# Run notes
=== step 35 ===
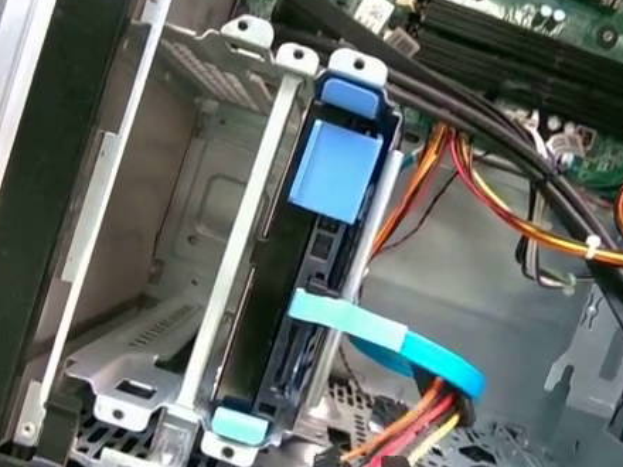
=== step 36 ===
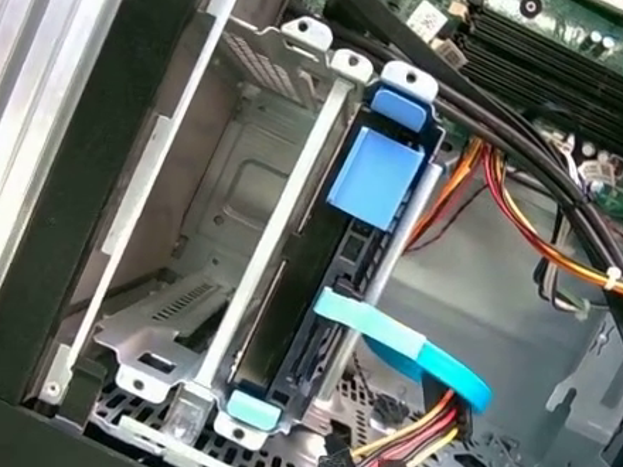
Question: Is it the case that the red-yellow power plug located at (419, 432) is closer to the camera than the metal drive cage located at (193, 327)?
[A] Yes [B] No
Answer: A

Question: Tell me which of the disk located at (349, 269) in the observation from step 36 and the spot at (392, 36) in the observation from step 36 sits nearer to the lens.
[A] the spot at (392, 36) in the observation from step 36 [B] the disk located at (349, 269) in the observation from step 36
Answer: B

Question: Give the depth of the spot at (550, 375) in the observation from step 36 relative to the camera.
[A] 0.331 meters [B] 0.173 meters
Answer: A

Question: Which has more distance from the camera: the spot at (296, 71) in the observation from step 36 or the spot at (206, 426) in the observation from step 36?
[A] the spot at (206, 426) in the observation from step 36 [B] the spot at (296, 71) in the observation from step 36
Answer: B

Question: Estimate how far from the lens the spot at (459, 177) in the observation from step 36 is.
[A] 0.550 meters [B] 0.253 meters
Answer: B

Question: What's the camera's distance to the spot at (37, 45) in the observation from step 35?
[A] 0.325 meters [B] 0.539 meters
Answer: A

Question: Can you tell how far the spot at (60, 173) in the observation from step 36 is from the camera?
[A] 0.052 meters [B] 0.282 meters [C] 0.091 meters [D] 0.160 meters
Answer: D

